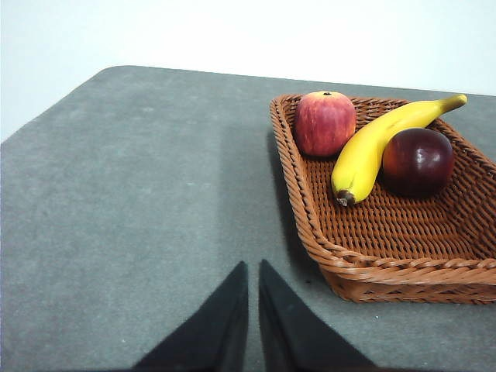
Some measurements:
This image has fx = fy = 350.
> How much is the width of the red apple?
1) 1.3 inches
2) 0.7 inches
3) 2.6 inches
3) 2.6 inches
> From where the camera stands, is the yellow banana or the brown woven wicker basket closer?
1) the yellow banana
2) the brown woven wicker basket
2) the brown woven wicker basket
